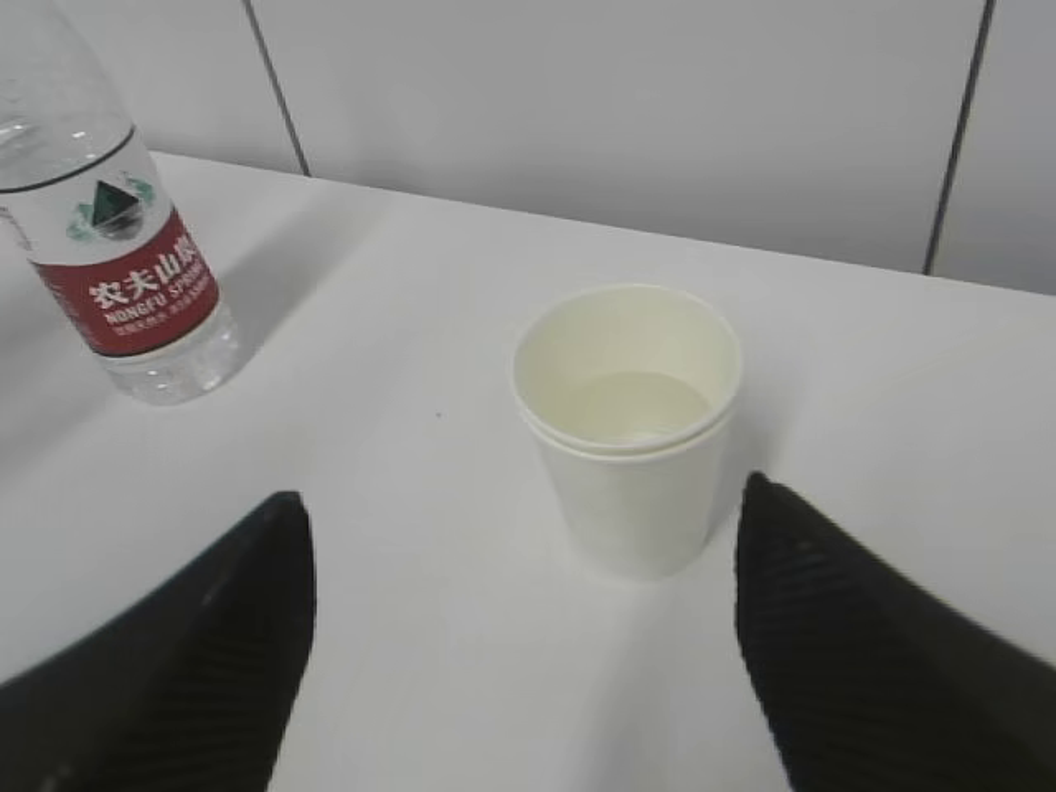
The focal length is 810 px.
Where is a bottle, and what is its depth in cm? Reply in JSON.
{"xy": [141, 273], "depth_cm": 36.5}
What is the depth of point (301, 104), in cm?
54.0
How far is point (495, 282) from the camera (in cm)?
44.1
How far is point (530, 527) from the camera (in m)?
0.315
